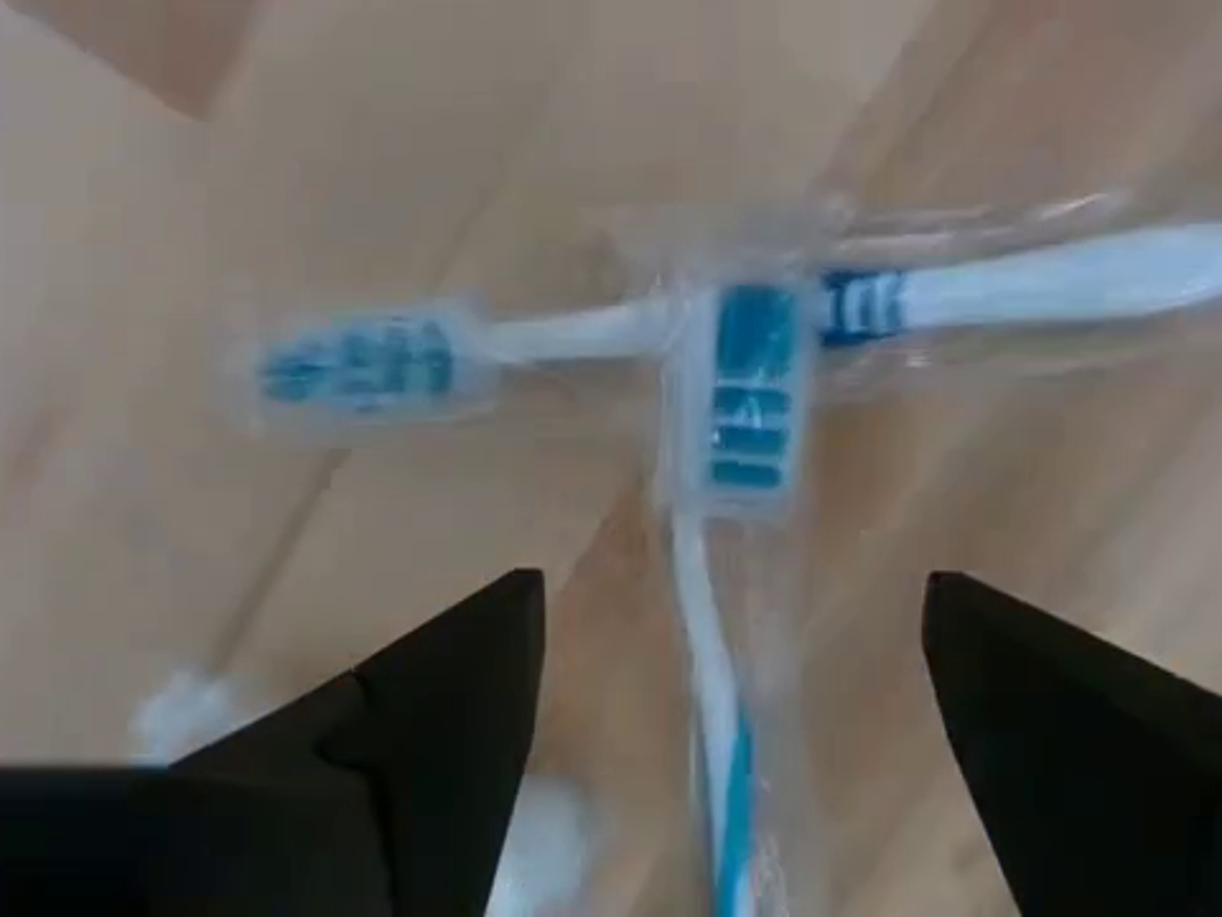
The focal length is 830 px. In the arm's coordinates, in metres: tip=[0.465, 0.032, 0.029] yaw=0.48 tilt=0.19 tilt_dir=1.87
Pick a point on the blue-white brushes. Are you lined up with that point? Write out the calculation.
Blue-white brushes: pixel (719, 419)
Spot straight below the gripper: (711, 537)
Offset right in the picture ≈ -0.002 m
Offset up in the picture ≈ 0.022 m
Picture right, in the arm's axes = (cos(yaw), sin(yaw)) = (cos(0.48), sin(0.48)) = (0.887, 0.462)
Picture up, in the arm's axes = (-sin(yaw), cos(yaw)) = (-0.462, 0.887)
Move = offset right × picture right + offset up × picture up = -0.002 × (0.887, 0.462) + 0.022 × (-0.462, 0.887) = (-0.012, 0.019) m
Target = tip + move = (0.465, 0.032) + (-0.012, 0.019) = (0.453, 0.051) m
Length of the move = √((-0.012)² + 0.019²) = 0.022 m
Lined up (within 0.02 m)? 0.022 ≥ 0.02, so no
